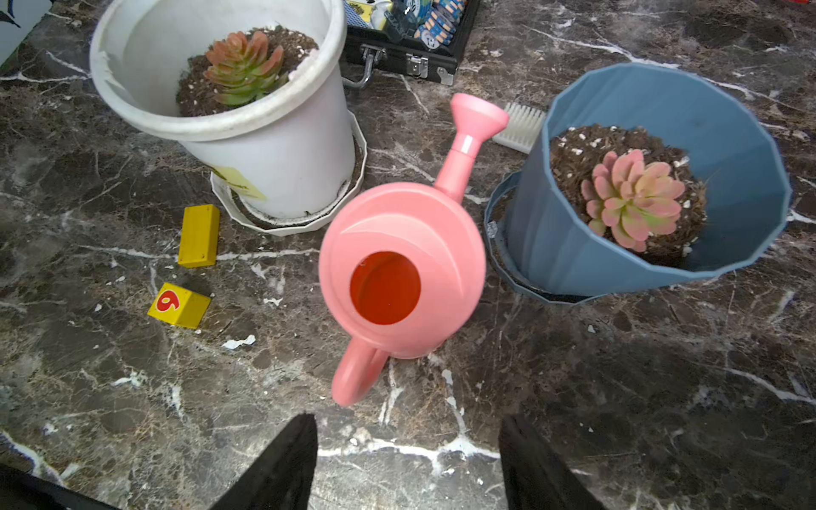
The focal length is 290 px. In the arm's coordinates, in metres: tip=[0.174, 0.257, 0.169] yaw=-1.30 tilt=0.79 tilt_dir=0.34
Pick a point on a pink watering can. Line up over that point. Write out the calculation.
Pink watering can: pixel (401, 247)
Spot straight below the gripper: (419, 389)
Gap right in the picture: about -0.005 m
Gap up in the picture: about 0.073 m
Picture right, in the arm's axes = (cos(yaw), sin(yaw)) = (cos(-1.30), sin(-1.30)) = (0.267, -0.964)
Picture up, in the arm's axes = (-sin(yaw), cos(yaw)) = (0.964, 0.267)
Move = gap right * picture right + gap up * picture up = -0.005 * (0.267, -0.964) + 0.073 * (0.964, 0.267) = (0.069, 0.024) m
Goal = tip + move = (0.174, 0.257) + (0.069, 0.024) = (0.243, 0.281) m
Length of the move = sqrt(0.069^2 + 0.024^2) = 0.073 m
Lined up before the move (within 0.02 m)? 0.073 >= 0.02, so no
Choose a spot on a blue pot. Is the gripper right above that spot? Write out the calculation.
Blue pot: pixel (552, 238)
Spot straight below the gripper: (419, 389)
Gap right in the picture: about 0.089 m
Gap up in the picture: about 0.089 m
Picture right, in the arm's axes = (cos(yaw), sin(yaw)) = (cos(-1.30), sin(-1.30)) = (0.267, -0.964)
Picture up, in the arm's axes = (-sin(yaw), cos(yaw)) = (0.964, 0.267)
Move = gap right * picture right + gap up * picture up = 0.089 * (0.267, -0.964) + 0.089 * (0.964, 0.267) = (0.110, -0.062) m
Goal = tip + move = (0.174, 0.257) + (0.110, -0.062) = (0.284, 0.195) m
Length of the move = sqrt(0.110^2 + (-0.062)^2) = 0.126 m
Lined up (within 0.02 m)? 0.126 >= 0.02, so no
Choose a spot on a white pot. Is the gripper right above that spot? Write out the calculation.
White pot: pixel (287, 168)
Spot straight below the gripper: (419, 389)
Gap right in the picture: about -0.099 m
Gap up in the picture: about 0.153 m
Picture right, in the arm's axes = (cos(yaw), sin(yaw)) = (cos(-1.30), sin(-1.30)) = (0.267, -0.964)
Picture up, in the arm's axes = (-sin(yaw), cos(yaw)) = (0.964, 0.267)
Move = gap right * picture right + gap up * picture up = -0.099 * (0.267, -0.964) + 0.153 * (0.964, 0.267) = (0.121, 0.136) m
Goal = tip + move = (0.174, 0.257) + (0.121, 0.136) = (0.295, 0.393) m
Length of the move = sqrt(0.121^2 + 0.136^2) = 0.182 m
Lined up (within 0.02 m)? 0.182 >= 0.02, so no
